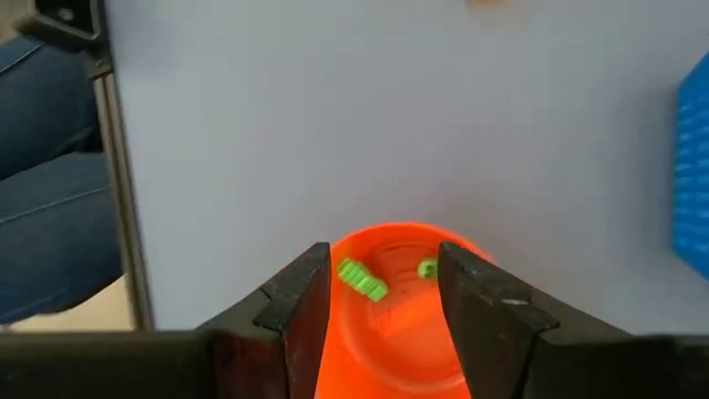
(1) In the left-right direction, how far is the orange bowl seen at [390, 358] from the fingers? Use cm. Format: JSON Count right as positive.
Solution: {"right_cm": 1.3}
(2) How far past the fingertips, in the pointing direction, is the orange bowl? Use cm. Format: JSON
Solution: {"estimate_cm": 7.9}
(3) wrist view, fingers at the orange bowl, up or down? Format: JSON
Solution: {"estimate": "down"}
